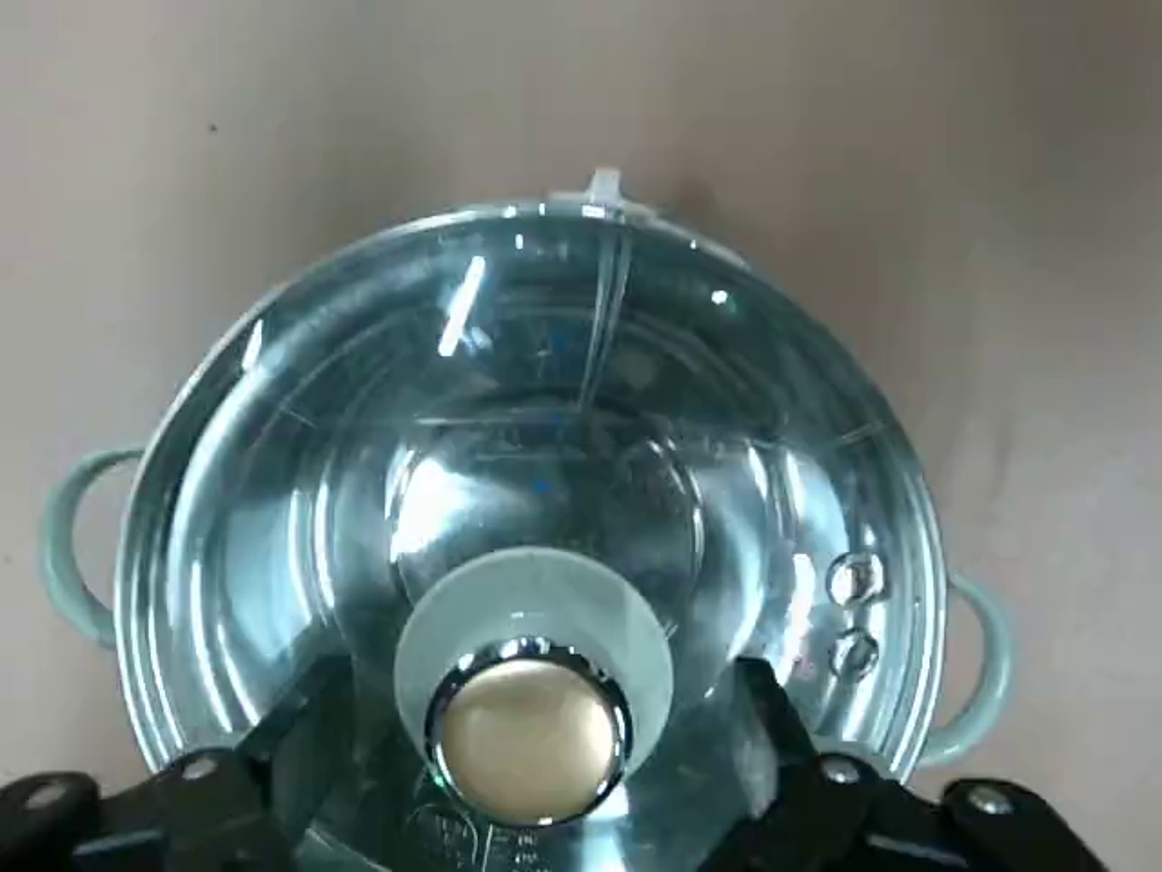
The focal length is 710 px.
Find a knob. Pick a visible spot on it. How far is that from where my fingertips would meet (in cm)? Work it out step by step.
Where the fingertips would meet: pixel (546, 674), depth ≈ 15.6 cm
Knob: pixel (527, 718), depth ≈ 13.2 cm
Ahead = object depth - fingertip depth = 13.2 - 15.6 = -2.4 cm
Right of the fingertips ≈ -0.2 cm
Down from the fingertips ≈ 0.0 cm
Distance = √(ahead² + right² + down²) = √((-2.4)² + (-0.2)² + 0.0²) = 2.4 cm
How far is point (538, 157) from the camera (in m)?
0.317
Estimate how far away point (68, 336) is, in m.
0.324
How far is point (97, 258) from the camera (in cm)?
32.0
